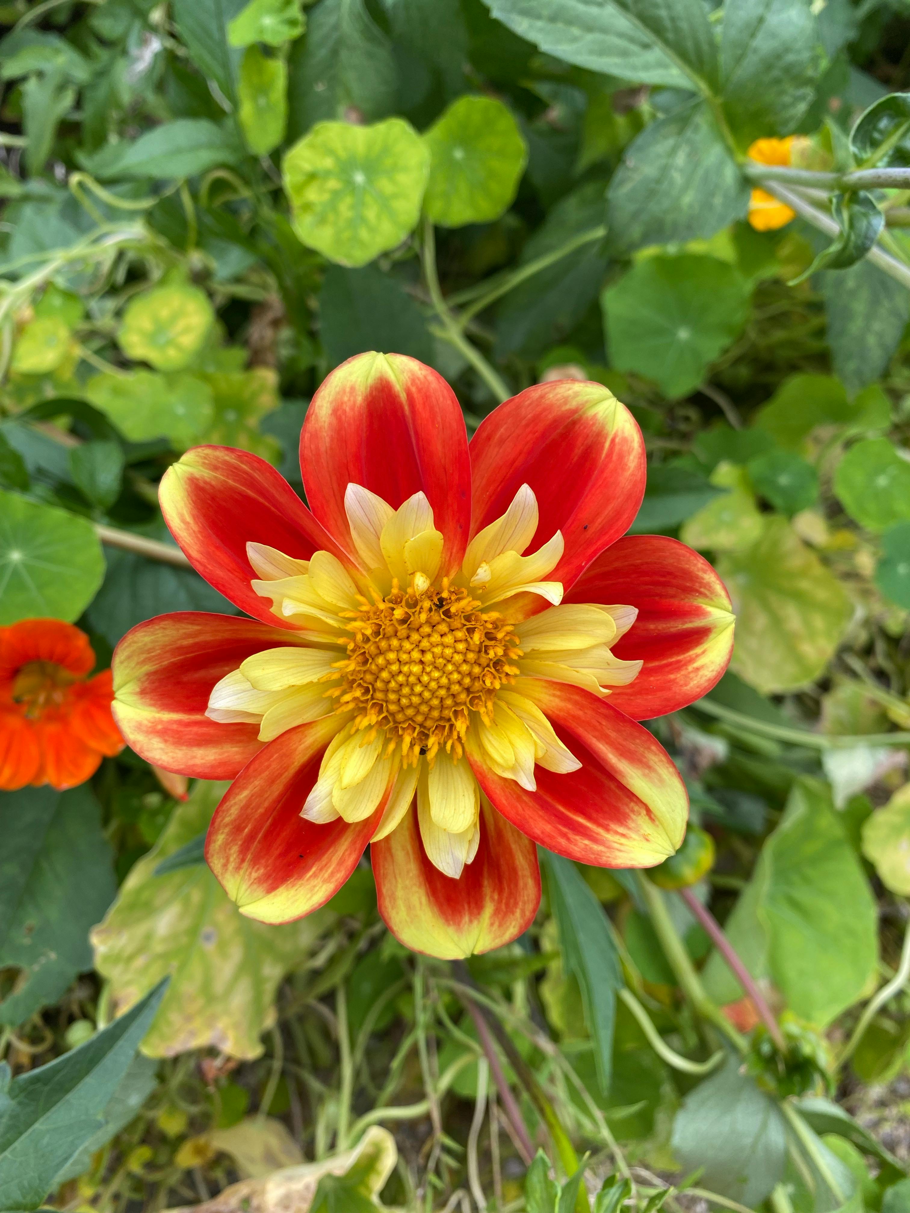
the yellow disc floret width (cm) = 2.7
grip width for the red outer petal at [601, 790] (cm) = 2.3
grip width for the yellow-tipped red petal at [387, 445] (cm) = 2.7
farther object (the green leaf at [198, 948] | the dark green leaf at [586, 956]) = green leaf
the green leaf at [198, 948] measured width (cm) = 5.0
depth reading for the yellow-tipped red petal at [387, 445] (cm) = 15.0
